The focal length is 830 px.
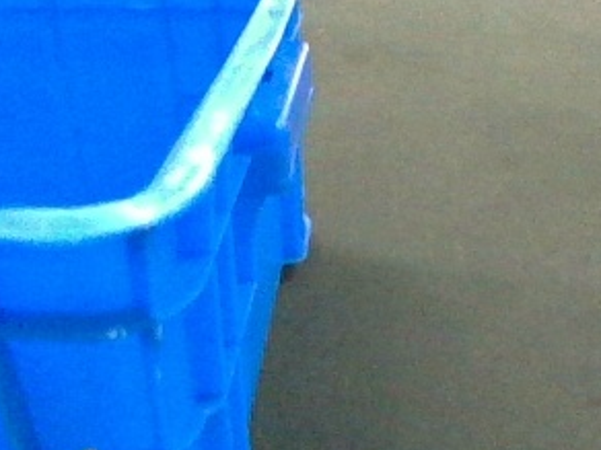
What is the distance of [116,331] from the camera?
7.71 inches

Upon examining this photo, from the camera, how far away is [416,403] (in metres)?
0.380

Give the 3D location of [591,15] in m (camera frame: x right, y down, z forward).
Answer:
(0.395, -0.284, 1.112)

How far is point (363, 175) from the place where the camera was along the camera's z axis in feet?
2.071

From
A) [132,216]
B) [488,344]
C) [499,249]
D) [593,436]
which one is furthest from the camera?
[499,249]

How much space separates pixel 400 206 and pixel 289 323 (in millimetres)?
172

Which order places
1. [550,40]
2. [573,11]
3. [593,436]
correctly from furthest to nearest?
1. [573,11]
2. [550,40]
3. [593,436]

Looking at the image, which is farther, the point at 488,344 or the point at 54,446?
the point at 488,344

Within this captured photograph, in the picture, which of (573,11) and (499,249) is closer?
(499,249)

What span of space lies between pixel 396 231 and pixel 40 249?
0.381 m

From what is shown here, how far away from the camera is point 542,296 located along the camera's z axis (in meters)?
0.465

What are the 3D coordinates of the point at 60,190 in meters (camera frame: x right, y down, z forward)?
(-0.148, -0.021, 0.525)

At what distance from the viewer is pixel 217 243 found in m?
0.234

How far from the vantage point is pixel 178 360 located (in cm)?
22.3

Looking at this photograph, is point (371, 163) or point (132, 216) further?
point (371, 163)

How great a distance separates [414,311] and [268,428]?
4.87 inches

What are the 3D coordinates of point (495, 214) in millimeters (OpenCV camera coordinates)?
(135, -7, 566)

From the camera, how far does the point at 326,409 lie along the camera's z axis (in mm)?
377

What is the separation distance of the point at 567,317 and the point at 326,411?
157mm

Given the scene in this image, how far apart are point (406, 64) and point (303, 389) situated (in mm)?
594

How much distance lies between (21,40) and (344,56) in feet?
1.669

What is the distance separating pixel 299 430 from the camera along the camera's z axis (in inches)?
14.37

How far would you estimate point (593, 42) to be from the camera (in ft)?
3.259
